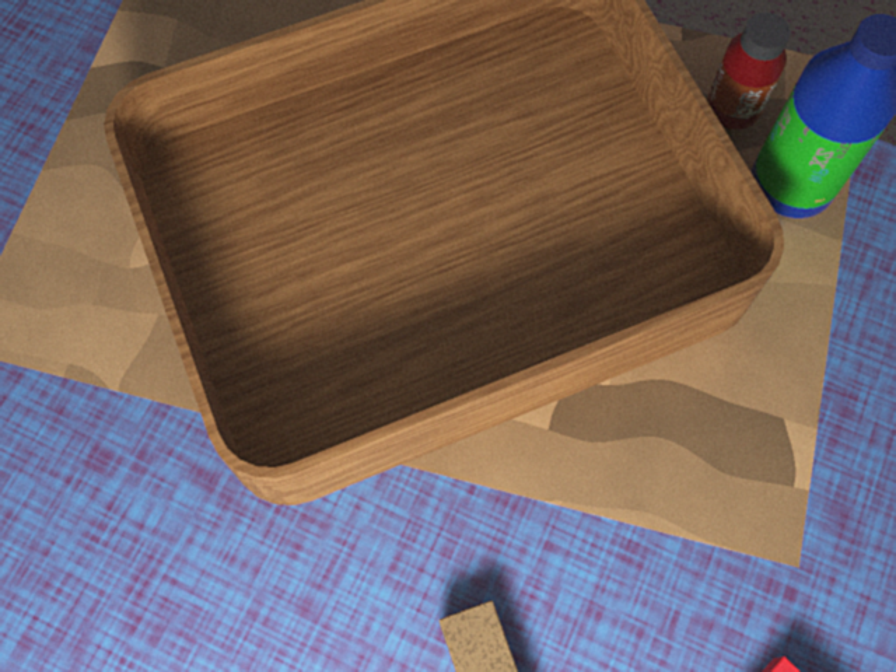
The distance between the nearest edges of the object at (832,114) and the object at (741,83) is 22 millimetres.
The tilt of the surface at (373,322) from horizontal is 0 deg.
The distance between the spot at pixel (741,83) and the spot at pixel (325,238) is 312 millimetres.
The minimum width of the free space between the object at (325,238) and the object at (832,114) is 36 millimetres.
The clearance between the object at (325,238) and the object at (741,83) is 37 millimetres.
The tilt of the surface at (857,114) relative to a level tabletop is 61 deg.
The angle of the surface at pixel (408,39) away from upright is 0 deg.
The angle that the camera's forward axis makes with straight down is 22 deg.
